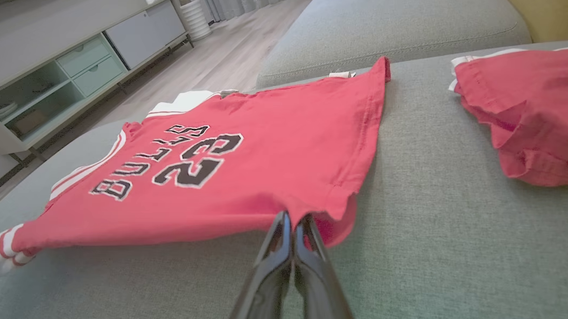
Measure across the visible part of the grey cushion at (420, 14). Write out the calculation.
Physical span ≈ 48.6 cm
Endpoints: (281, 38), (507, 0)
Span in pixels = √((507 - 281)² + (38 - 0)²) = 229 px
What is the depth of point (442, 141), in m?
0.22
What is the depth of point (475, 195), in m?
0.18
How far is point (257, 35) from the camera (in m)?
2.32
